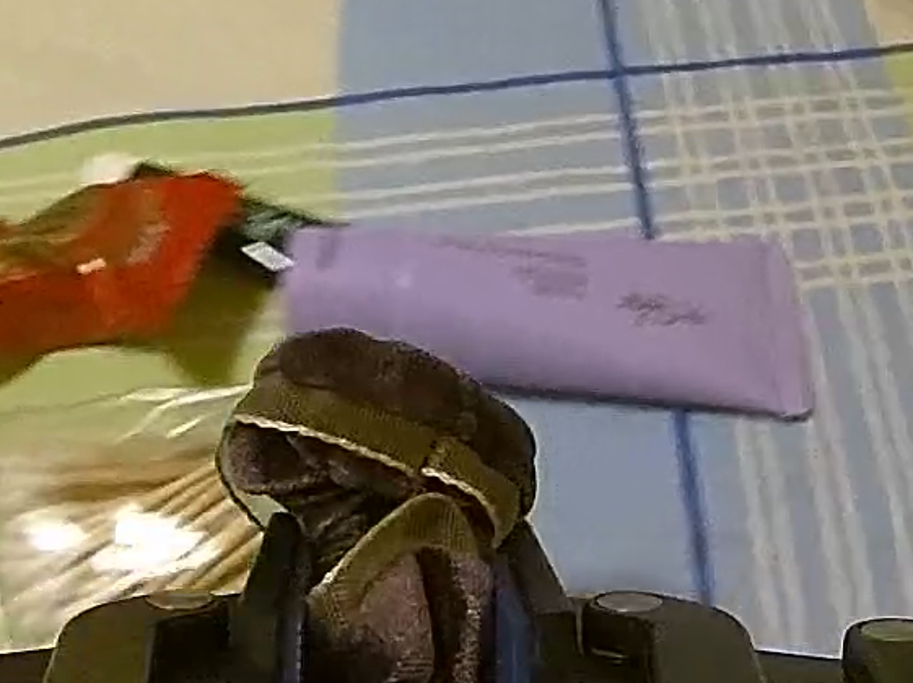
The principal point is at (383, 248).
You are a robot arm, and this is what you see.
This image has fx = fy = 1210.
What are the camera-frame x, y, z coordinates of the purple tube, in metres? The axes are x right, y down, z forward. [0.067, 0.013, 0.241]
